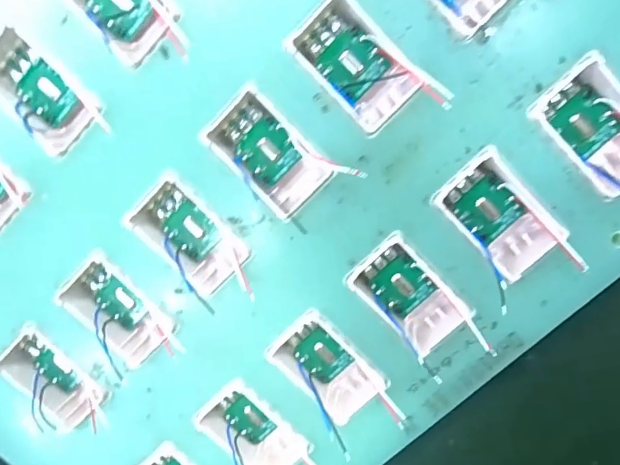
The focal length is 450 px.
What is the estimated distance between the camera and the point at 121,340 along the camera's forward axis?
136mm

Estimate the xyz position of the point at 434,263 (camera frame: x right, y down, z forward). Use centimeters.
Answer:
(3.5, 0.9, 12.5)

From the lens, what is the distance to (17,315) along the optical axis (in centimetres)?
13.4

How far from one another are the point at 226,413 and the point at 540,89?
5.15 inches

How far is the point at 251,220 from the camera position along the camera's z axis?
124 mm

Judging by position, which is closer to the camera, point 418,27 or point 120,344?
point 418,27

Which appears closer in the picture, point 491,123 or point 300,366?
point 491,123

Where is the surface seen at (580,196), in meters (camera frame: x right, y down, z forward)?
(0.071, -0.009, 0.118)

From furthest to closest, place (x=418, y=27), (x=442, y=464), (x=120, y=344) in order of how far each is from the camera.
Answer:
(x=442, y=464)
(x=120, y=344)
(x=418, y=27)

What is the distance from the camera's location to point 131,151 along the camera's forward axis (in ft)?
0.403

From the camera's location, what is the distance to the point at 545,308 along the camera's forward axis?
0.125 m

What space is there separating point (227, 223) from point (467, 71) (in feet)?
0.243

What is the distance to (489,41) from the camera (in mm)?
111

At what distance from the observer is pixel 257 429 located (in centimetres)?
14.7

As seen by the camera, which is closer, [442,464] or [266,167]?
[266,167]

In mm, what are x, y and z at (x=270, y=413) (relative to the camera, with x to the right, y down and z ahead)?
(-12, 55, 137)

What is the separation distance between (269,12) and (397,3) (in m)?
0.031

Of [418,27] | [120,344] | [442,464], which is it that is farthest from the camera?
[442,464]

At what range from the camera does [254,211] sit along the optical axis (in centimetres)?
12.4

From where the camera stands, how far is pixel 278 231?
12.4 centimetres

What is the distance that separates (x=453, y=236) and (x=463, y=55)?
46 millimetres

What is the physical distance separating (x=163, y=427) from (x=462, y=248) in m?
0.105
